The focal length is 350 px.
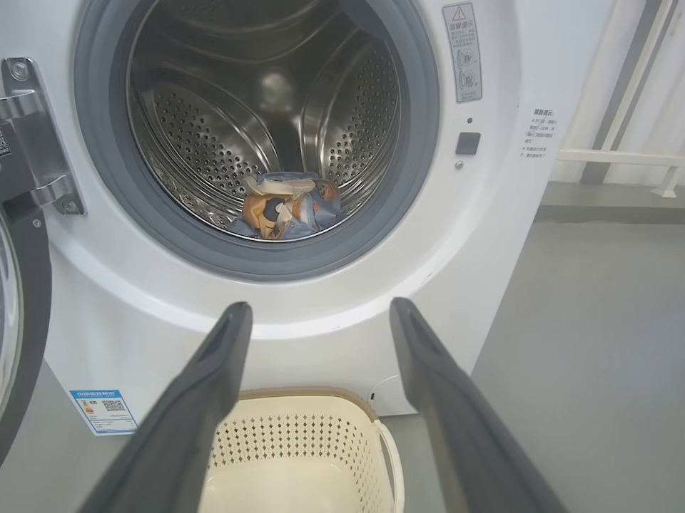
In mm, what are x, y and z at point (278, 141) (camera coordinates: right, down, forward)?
(-117, -214, 634)

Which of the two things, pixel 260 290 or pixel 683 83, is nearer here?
pixel 260 290

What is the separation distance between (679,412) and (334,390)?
2.083ft

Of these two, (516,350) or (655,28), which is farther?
(655,28)

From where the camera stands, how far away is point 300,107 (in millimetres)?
602

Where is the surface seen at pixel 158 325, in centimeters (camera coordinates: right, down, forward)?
(-21.0, 8.0, 38.9)

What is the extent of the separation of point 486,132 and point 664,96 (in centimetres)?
136.5

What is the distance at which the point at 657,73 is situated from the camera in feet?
3.684

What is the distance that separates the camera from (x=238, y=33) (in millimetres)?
515

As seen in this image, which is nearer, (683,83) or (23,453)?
(23,453)

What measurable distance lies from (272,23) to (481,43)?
1.183 feet

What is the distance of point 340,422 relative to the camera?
1.542 ft

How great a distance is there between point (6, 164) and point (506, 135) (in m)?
0.422

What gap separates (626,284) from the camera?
0.947 metres

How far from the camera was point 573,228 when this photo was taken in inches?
48.41

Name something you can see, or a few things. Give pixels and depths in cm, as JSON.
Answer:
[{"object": "basket", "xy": [302, 441], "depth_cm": 49.0}, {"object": "open washing machine", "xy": [487, 236], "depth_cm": 38.4}]

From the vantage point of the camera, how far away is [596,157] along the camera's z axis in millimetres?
1265

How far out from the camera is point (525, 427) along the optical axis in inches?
22.41
